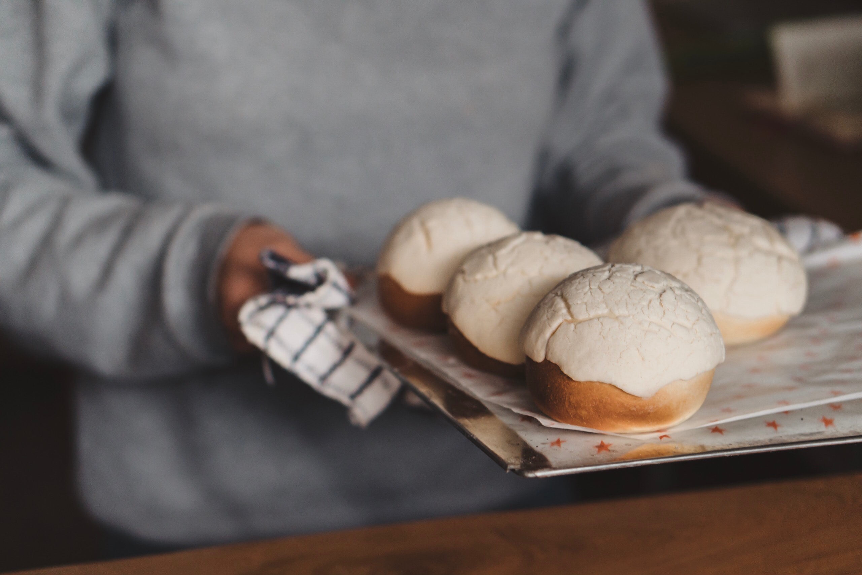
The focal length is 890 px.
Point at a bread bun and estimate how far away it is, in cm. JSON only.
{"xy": [621, 350], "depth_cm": 46.9}
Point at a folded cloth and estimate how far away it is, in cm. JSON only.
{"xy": [317, 336], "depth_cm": 59.4}
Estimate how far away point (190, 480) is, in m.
0.755
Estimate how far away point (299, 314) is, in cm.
58.8
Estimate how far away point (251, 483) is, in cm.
75.2
